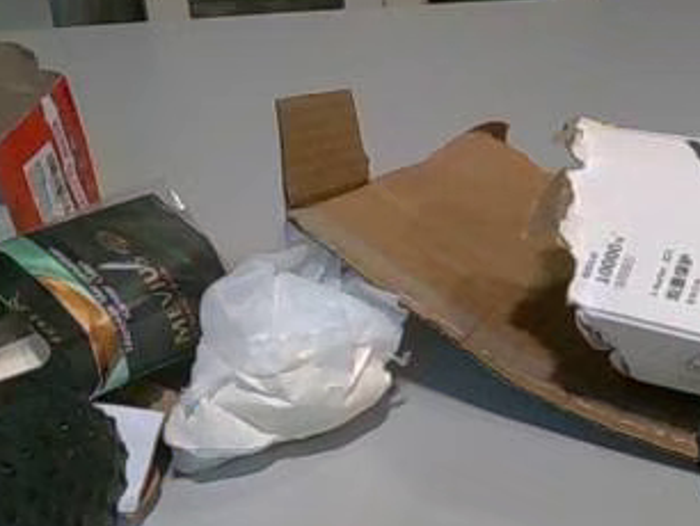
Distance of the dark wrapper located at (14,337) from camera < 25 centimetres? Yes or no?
yes
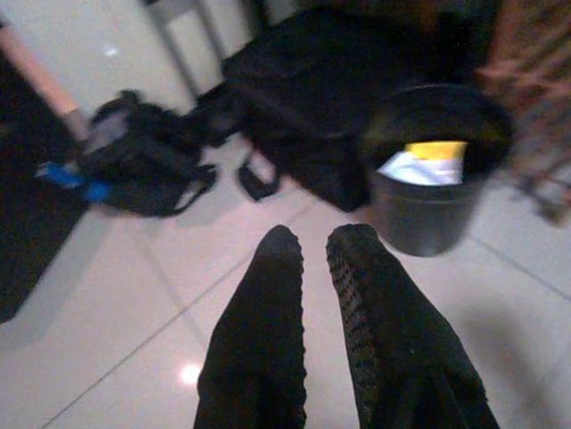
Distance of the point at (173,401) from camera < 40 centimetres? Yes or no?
no
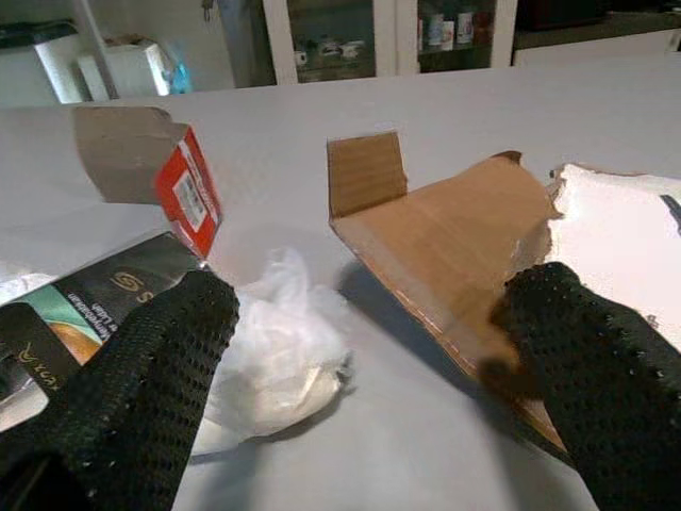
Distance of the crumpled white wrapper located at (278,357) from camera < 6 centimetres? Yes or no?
no
